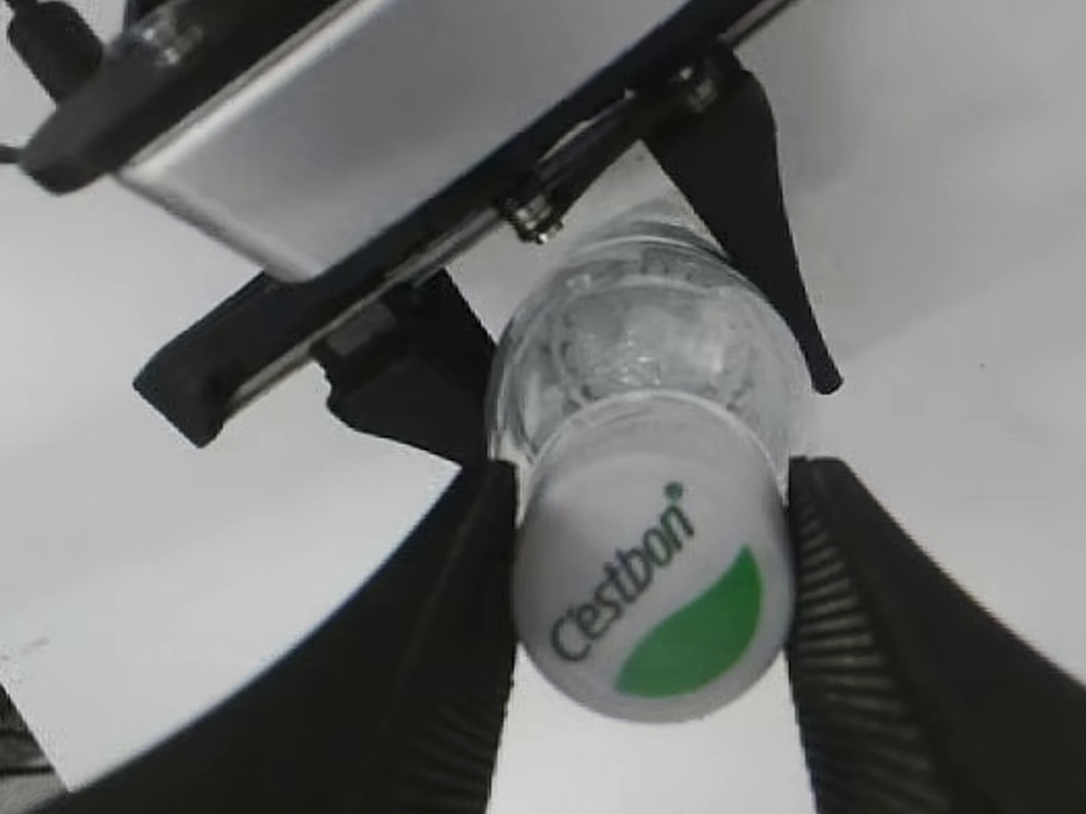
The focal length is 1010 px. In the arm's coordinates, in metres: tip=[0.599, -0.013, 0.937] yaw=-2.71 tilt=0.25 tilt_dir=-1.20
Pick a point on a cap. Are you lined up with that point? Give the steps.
Cap: pixel (657, 579)
Going straight down, the gripper lands at: (656, 538)
Offset right in the image ~ 0.000 m
Offset up in the image ~ 0.002 m
Image right, in the arm's axes = (cos(yaw), sin(yaw)) = (cos(-2.71), sin(-2.71)) = (-0.908, -0.418)
Image up, in the arm's axes = (-sin(yaw), cos(yaw)) = (0.418, -0.908)
Move = offset right * image right + offset up * image up = 0.000 * (-0.908, -0.418) + 0.002 * (0.418, -0.908) = (0.001, -0.002) m
Target = tip + move = (0.599, -0.013) + (0.001, -0.002) = (0.600, -0.015) m
Distance to move = sqrt(0.001**2 + (-0.002)**2) = 0.002 m
Lined up (within 0.02 m)? 0.002 < 0.02, so yes
